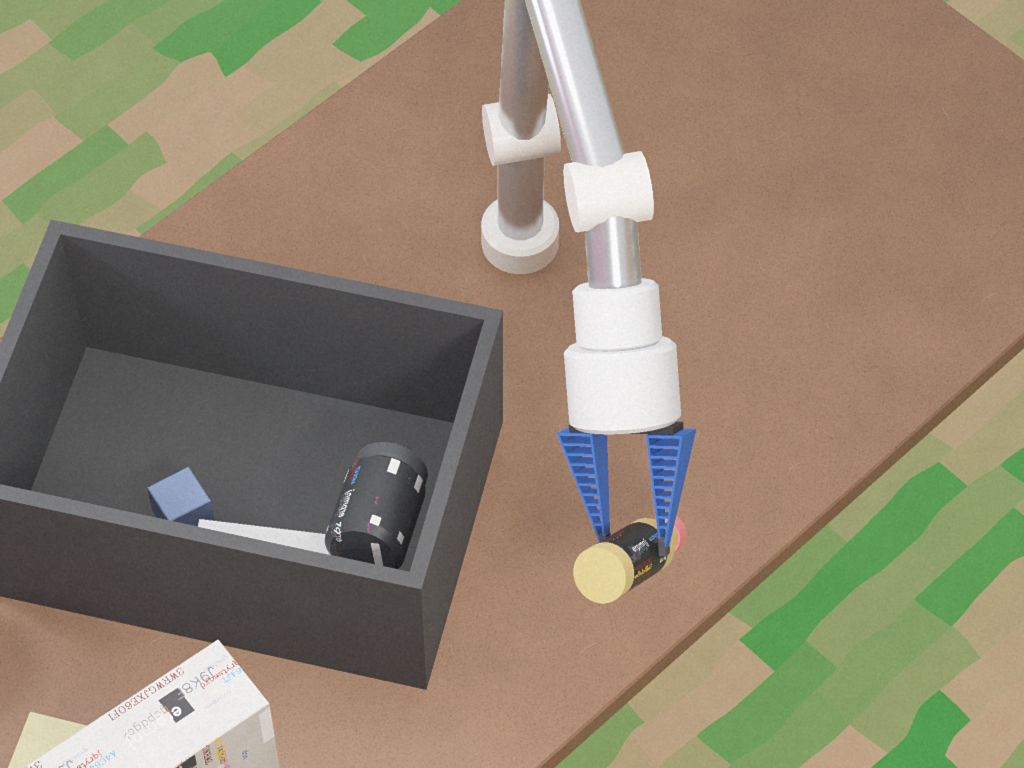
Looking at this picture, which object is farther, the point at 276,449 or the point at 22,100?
the point at 22,100

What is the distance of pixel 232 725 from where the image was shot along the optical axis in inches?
76.23

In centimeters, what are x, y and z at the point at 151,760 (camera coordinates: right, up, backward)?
(-25.3, -26.4, -192.2)

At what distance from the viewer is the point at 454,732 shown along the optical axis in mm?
2177

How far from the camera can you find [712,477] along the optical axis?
2304 mm

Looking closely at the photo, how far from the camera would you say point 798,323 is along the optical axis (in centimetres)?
238.9

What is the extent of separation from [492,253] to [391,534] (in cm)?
35.8

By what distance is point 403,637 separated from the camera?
6.981 ft

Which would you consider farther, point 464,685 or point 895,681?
point 895,681

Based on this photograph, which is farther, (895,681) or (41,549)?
(895,681)

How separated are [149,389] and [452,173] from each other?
0.35 metres

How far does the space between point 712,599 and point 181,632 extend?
1.421ft

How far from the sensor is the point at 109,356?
7.756 feet

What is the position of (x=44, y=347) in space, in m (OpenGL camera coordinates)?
(-0.384, 0.030, -2.248)

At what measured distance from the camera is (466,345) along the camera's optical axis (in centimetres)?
222.3

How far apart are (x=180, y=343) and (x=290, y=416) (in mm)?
112

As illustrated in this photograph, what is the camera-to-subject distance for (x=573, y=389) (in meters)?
2.04
